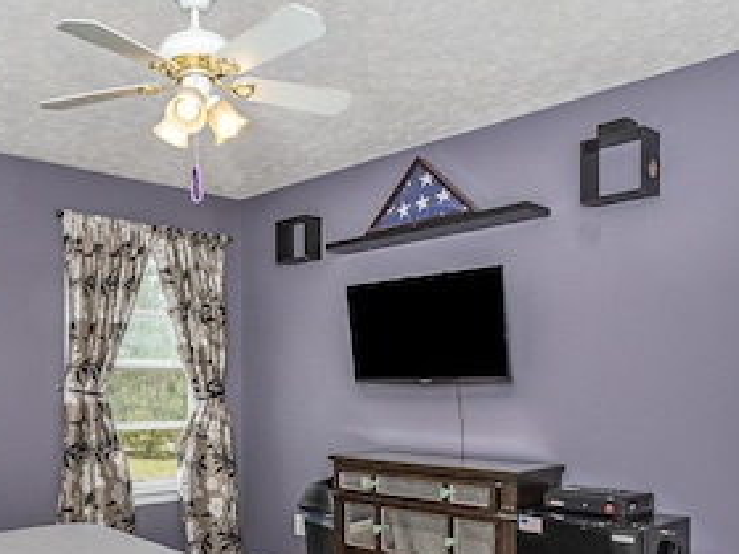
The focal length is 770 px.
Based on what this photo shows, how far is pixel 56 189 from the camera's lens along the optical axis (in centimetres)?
432

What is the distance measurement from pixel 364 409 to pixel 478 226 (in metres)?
1.23

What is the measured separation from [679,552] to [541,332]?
1117mm

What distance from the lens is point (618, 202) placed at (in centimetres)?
356

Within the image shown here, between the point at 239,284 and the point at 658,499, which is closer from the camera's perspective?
the point at 658,499

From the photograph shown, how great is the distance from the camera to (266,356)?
502cm

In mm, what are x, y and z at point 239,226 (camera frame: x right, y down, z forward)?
(-906, -328, 5270)

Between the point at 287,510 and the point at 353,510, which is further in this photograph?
the point at 287,510

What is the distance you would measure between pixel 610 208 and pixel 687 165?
343 millimetres

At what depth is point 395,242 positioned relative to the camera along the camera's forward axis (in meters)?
4.33

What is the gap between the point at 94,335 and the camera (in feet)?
14.0

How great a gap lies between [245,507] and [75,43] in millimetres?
3294

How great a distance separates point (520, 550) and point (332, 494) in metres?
1.09

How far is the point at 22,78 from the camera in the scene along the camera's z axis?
3.11 metres

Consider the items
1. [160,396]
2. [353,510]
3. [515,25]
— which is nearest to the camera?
[515,25]

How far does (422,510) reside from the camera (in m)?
3.56

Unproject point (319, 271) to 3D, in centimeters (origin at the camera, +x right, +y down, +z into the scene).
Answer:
(-33, -2, 475)

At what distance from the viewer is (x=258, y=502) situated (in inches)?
195

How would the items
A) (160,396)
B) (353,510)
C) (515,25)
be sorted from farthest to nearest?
(160,396), (353,510), (515,25)

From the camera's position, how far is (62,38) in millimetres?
2781

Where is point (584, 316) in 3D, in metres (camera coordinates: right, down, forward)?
(0.93, 0.20, 3.63)

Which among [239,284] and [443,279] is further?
[239,284]

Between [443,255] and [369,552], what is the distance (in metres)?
1.58
